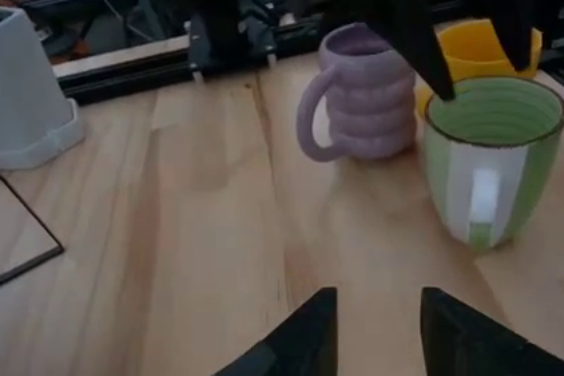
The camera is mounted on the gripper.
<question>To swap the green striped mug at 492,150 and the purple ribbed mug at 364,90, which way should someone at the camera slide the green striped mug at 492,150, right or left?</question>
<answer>left</answer>
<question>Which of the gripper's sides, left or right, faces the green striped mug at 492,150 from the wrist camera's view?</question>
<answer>right</answer>
